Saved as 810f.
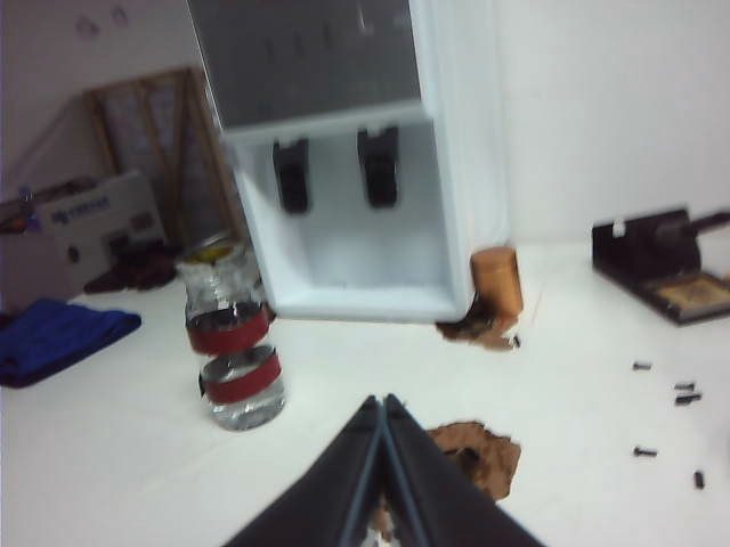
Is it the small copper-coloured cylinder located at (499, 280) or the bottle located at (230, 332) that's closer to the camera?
bottle

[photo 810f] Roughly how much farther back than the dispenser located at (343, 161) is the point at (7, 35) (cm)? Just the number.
160.8

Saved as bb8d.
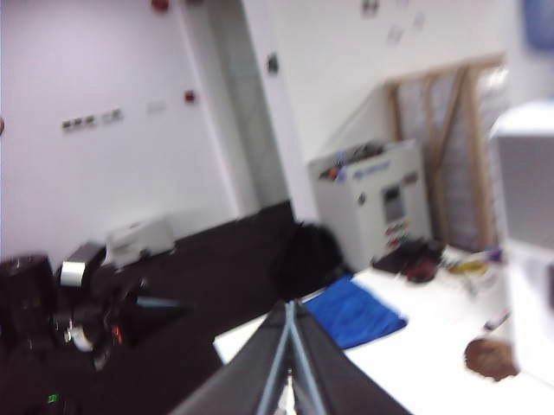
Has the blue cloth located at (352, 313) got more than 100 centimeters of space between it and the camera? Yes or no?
no

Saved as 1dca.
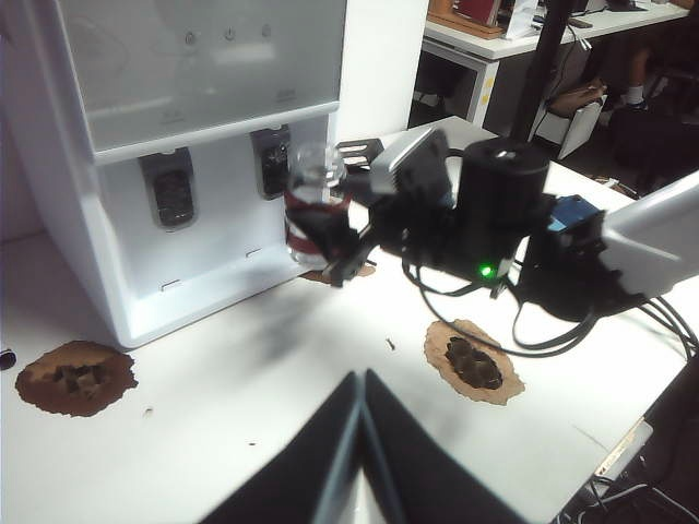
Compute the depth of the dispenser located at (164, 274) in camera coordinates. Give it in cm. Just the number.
53.3

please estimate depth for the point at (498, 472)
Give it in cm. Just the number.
43.8

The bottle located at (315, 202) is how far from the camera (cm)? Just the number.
44.2

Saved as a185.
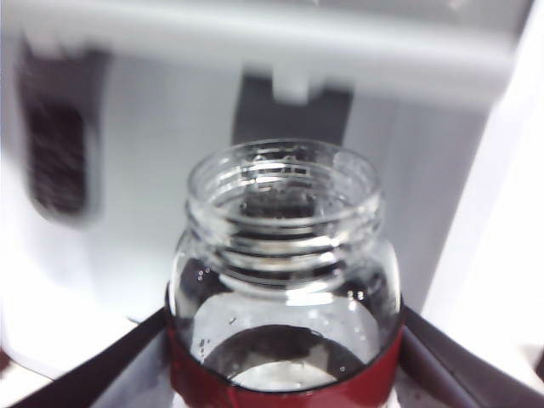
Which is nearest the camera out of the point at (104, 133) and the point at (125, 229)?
point at (104, 133)

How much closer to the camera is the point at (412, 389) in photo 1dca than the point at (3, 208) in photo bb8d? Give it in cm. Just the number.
292.8

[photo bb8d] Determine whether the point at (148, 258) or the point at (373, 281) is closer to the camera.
point at (373, 281)

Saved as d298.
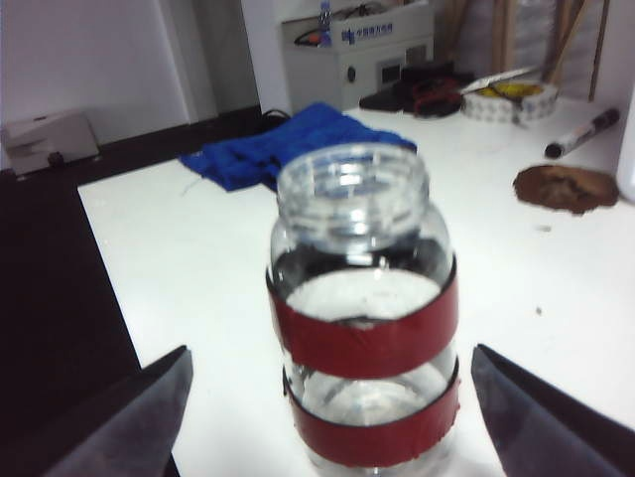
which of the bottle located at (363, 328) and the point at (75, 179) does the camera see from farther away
point at (75, 179)

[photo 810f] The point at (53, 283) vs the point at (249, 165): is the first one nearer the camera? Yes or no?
no

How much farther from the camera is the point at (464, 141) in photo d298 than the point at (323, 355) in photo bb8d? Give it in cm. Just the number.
44.9

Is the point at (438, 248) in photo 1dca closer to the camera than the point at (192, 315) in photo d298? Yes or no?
no

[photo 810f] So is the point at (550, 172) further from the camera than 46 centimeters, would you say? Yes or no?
yes

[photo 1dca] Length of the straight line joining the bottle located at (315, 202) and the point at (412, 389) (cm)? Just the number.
21.0

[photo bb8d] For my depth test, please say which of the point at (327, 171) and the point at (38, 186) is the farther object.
point at (38, 186)

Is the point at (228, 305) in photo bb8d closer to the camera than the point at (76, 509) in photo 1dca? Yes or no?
no

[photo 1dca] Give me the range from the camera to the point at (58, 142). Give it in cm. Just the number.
37.5

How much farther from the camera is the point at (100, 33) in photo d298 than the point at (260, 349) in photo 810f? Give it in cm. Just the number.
278.8

